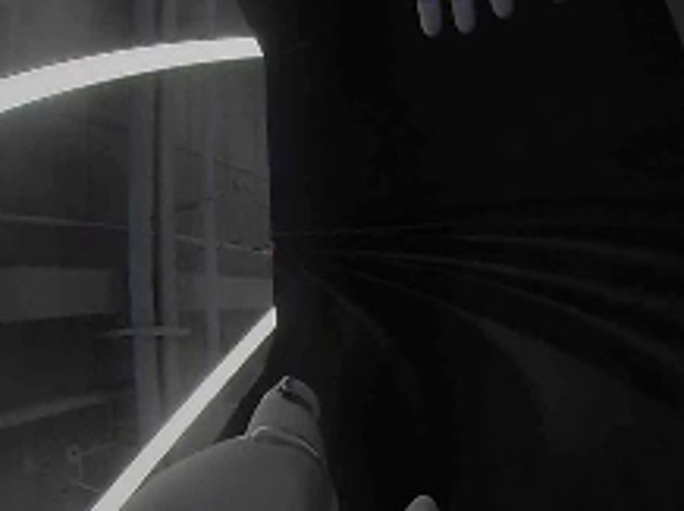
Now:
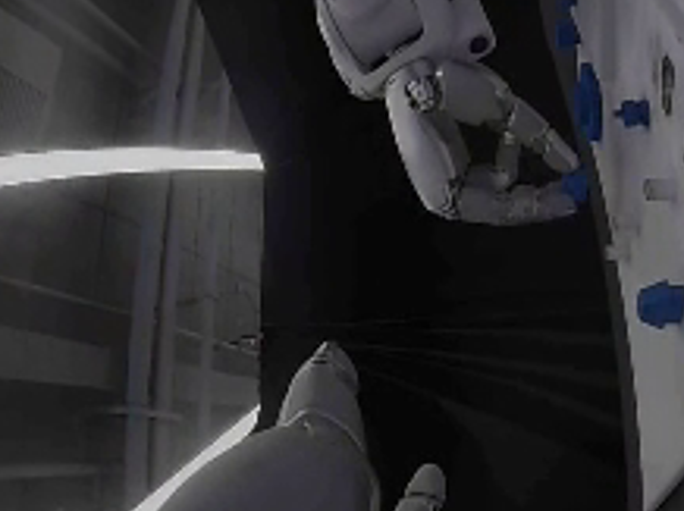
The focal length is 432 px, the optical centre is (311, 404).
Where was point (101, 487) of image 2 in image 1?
[114, 414]
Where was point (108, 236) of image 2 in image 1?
[95, 149]
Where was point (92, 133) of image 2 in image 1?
[66, 41]
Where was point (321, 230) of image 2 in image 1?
[334, 123]
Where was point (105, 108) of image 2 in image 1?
[77, 11]
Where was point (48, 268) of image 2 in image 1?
[34, 195]
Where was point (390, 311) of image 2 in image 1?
[418, 214]
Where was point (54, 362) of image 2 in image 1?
[51, 293]
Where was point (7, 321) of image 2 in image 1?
out of view
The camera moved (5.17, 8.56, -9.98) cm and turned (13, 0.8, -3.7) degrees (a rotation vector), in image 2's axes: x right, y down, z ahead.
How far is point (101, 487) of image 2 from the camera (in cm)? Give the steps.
Match in image 1: (114, 414)
Lens distortion: too large to triangulate
Depth: about 230.9 cm
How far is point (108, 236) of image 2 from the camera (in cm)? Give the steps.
Match in image 1: (95, 149)
Lens distortion: too large to triangulate
Depth: about 228.1 cm
